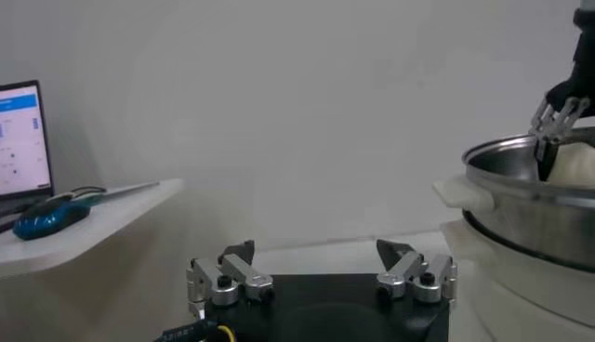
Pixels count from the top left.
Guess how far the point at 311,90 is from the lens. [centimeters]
63 cm
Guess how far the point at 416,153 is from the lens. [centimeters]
65 cm
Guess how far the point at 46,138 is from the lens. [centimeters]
64 cm
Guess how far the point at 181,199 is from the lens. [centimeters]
71 cm
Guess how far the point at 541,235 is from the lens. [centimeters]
27 cm
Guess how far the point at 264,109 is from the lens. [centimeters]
65 cm
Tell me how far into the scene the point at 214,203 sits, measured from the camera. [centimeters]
71 cm
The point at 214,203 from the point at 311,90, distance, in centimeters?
34 cm
